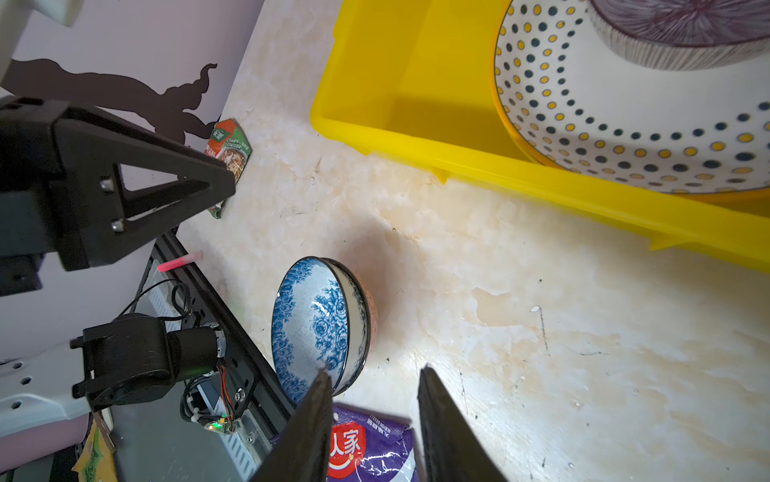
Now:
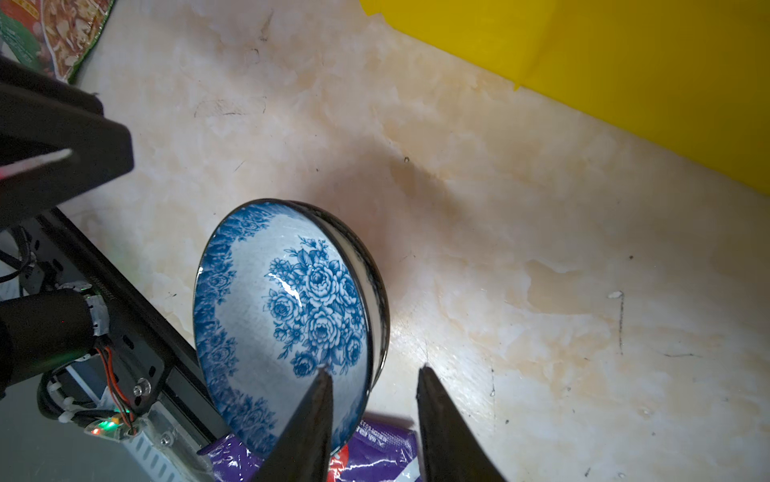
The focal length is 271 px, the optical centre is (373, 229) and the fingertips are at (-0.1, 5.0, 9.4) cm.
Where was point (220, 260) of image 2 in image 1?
[287, 295]
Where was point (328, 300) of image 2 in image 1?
[346, 320]
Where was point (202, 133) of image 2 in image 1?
[283, 226]
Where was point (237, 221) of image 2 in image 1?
[295, 271]
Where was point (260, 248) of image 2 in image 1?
[308, 288]
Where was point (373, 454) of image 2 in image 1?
[383, 447]
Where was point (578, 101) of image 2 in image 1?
[486, 183]
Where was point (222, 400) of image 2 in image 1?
[283, 377]
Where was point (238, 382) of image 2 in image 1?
[292, 369]
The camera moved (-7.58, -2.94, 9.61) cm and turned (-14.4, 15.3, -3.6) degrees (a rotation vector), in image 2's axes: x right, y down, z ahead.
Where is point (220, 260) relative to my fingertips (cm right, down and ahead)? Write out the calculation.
In image 1: (287, 295)
Lens distortion: small, but non-square pixels can throw off triangulation
Estimated depth ≈ 16.2 cm
Right of the camera = (x - centre x) · depth / focal length = (220 - 373) · 16.2 / 271 = -9.1 cm
Down from the camera = (y - centre y) · depth / focal length = (260 - 229) · 16.2 / 271 = 1.9 cm
Offset = (right, down, depth) - fingertips = (-9.1, 1.9, 16.2) - (-0.1, 5.0, 9.4) = (-9.0, -3.1, 6.8) cm
Is that point where the fingertips would close? no
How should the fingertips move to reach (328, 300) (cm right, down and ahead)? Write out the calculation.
In image 1: (346, 320)
Lens distortion: small
Corrected for the turn = (346, 320) rotated by (14.4, -15.3, 3.6) degrees = (268, 248)
Parallax in x = 268 - 328 = -60 px
Pixels from centre = 268 - 373 = -105 px
Depth = (focal length · move right - pixels from centre · move ahead) / parallax = (271 · (-7.58) - (-105) · 9.61) / (-60) = (-2054.18 - (-1009.05)) / (-60) = -1045.13 / (-60) = 17.4 cm
Right of the camera ≈ -2.9 cm
Down from the camera ≈ 4.3 cm
Offset = (right, down, depth) - fingertips = (-2.9, 4.3, 17.4) - (-0.1, 5.0, 9.4) = (-2.8, -0.7, 8.0) cm
Is that point where the fingertips would close? no
